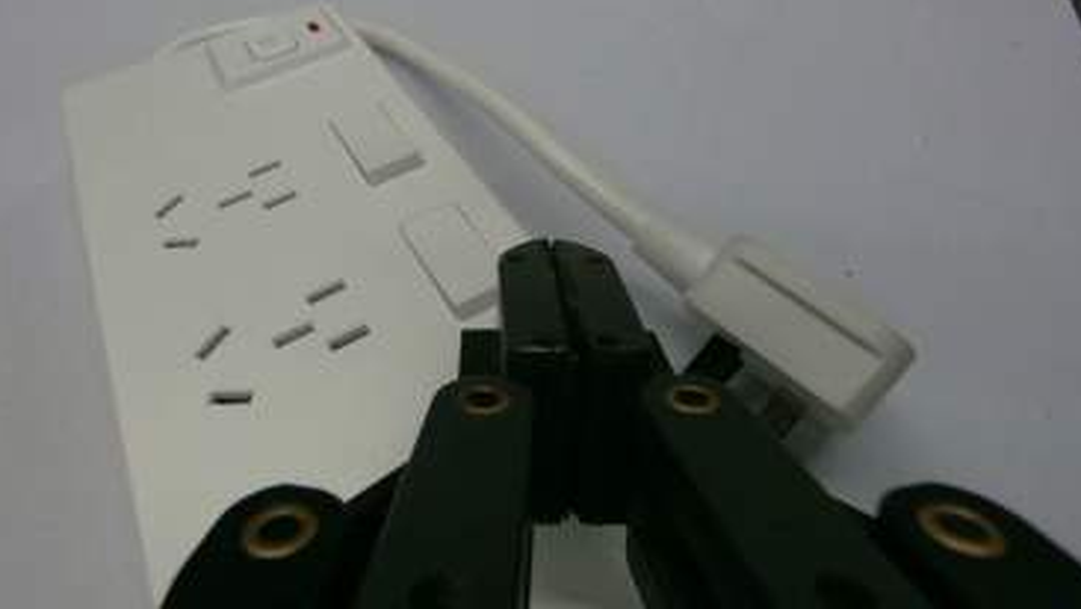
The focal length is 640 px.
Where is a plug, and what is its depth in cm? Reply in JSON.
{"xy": [825, 350], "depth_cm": 10.3}
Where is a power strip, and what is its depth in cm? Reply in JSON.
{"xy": [299, 229], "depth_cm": 14.0}
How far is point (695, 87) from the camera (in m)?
0.203
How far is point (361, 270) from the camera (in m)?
0.131
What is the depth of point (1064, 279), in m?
0.147
